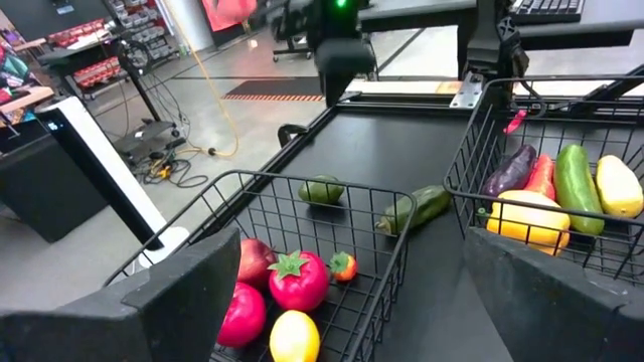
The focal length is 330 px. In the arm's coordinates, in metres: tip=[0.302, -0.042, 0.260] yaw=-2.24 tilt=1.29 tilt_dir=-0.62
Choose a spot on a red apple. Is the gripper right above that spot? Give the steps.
Red apple: at (258, 256)
Where the gripper would land: below the image
Offset right in the image ≈ -0.136 m
Offset up in the image ≈ 0.202 m
Image right, in the arm's axes = (cos(yaw), sin(yaw)) = (cos(-2.24), sin(-2.24)) = (-0.620, -0.784)
Image up, in the arm's axes = (-sin(yaw), cos(yaw)) = (0.784, -0.620)
Move = offset right * image right + offset up * image up = -0.136 * (-0.620, -0.784) + 0.202 * (0.784, -0.620) = (0.243, -0.019) m
New position = tip + move = (0.302, -0.042) + (0.243, -0.019) = (0.545, -0.061) m
Length of the move = sqrt(0.243^2 + (-0.019)^2) = 0.244 m
Lined up (within 0.02 m)? 0.244 >= 0.02, so no
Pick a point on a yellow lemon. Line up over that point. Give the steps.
Yellow lemon: at (294, 343)
Where the gripper would land: below the image
Offset right in the image ≈ -0.083 m
Offset up in the image ≈ 0.090 m
Image right, in the arm's axes = (cos(yaw), sin(yaw)) = (cos(-2.24), sin(-2.24)) = (-0.620, -0.784)
Image up, in the arm's axes = (-sin(yaw), cos(yaw)) = (0.784, -0.620)
Move = offset right * image right + offset up * image up = -0.083 * (-0.620, -0.784) + 0.090 * (0.784, -0.620) = (0.122, 0.009) m
New position = tip + move = (0.302, -0.042) + (0.122, 0.009) = (0.424, -0.033) m
Length of the move = sqrt(0.122^2 + 0.009^2) = 0.122 m
Lined up before the move (within 0.02 m)? 0.122 >= 0.02, so no
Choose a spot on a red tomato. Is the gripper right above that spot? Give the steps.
Red tomato: at (245, 320)
Where the gripper would land: below the image
Offset right in the image ≈ -0.140 m
Offset up in the image ≈ 0.120 m
Image right, in the arm's axes = (cos(yaw), sin(yaw)) = (cos(-2.24), sin(-2.24)) = (-0.620, -0.784)
Image up, in the arm's axes = (-sin(yaw), cos(yaw)) = (0.784, -0.620)
Move = offset right * image right + offset up * image up = -0.140 * (-0.620, -0.784) + 0.120 * (0.784, -0.620) = (0.181, 0.035) m
New position = tip + move = (0.302, -0.042) + (0.181, 0.035) = (0.483, -0.007) m
Length of the move = sqrt(0.181^2 + 0.035^2) = 0.184 m
Lined up (within 0.02 m)? 0.184 >= 0.02, so no
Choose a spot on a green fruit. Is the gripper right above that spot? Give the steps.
Green fruit: at (578, 197)
Where the gripper would land: below the image
Offset right in the image ≈ 0.259 m
Offset up in the image ≈ 0.225 m
Image right, in the arm's axes = (cos(yaw), sin(yaw)) = (cos(-2.24), sin(-2.24)) = (-0.620, -0.784)
Image up, in the arm's axes = (-sin(yaw), cos(yaw)) = (0.784, -0.620)
Move = offset right * image right + offset up * image up = 0.259 * (-0.620, -0.784) + 0.225 * (0.784, -0.620) = (0.016, -0.343) m
New position = tip + move = (0.302, -0.042) + (0.016, -0.343) = (0.318, -0.385) m
Length of the move = sqrt(0.016^2 + (-0.343)^2) = 0.343 m
Lined up (within 0.02 m)? 0.343 >= 0.02, so no
